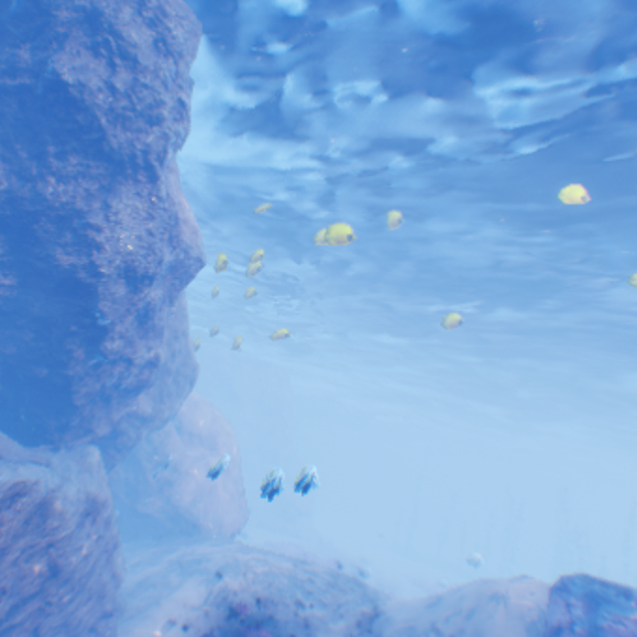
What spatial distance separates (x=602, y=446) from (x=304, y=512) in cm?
2721

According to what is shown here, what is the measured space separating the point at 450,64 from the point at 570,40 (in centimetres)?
223

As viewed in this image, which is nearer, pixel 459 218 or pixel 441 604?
pixel 441 604

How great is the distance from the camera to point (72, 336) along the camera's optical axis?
449 inches

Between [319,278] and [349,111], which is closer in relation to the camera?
[349,111]

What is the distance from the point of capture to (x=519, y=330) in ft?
92.8

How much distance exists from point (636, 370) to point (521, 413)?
18.7 metres

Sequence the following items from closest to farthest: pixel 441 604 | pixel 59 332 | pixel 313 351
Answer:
pixel 59 332 < pixel 441 604 < pixel 313 351

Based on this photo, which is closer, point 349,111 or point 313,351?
point 349,111

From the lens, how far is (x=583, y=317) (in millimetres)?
24776

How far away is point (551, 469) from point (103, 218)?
267 feet

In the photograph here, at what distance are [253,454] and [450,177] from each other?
122 ft

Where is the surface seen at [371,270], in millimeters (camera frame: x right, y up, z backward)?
(2116, 2075, -24903)

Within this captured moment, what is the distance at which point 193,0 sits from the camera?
11.6 metres

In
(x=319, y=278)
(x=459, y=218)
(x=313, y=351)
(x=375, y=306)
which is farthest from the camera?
(x=313, y=351)

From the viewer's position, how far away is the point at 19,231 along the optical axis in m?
10.8

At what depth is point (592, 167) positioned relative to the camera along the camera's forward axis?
1463 centimetres

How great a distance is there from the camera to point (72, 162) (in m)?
10.6

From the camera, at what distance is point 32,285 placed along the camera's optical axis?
36.5 feet

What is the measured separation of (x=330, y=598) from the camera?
15117 millimetres

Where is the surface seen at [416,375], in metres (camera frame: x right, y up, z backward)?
(6.80, -3.83, -43.79)

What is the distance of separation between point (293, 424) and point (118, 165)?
43.9 meters

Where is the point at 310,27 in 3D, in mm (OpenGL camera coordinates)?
(-192, 5968, -11755)
